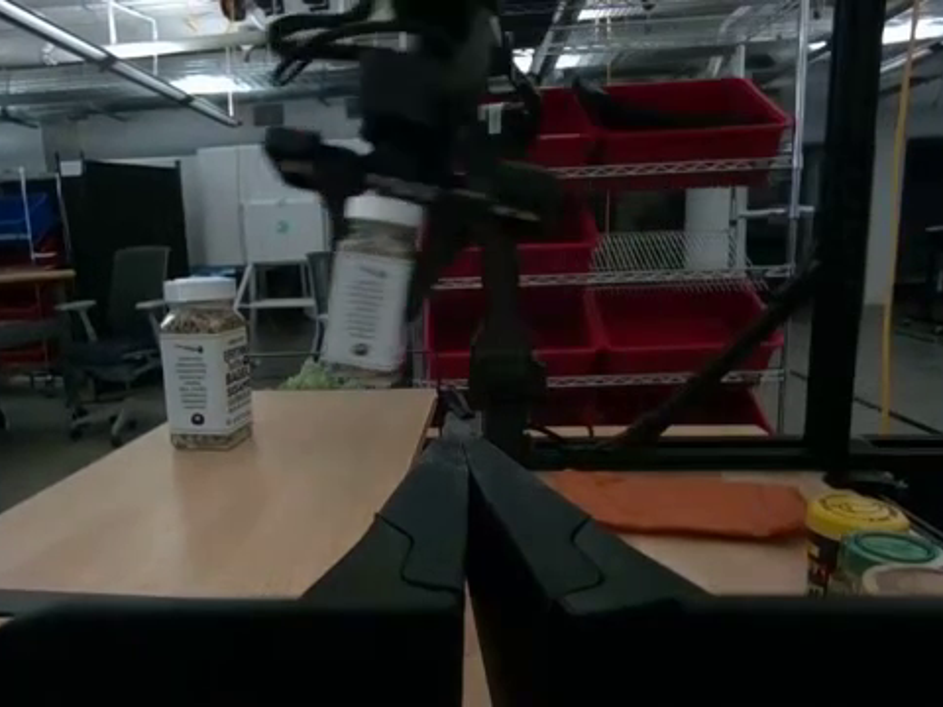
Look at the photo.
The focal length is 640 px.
Panning a tight window horizontally from the standing jar at 205,362 toward the white-lidded spice jar at 366,295: is that a pan to the right or left?

Right

If this photo were rotated 180 degrees, which side would the standing jar at 205,362 be on, left or right?

Right

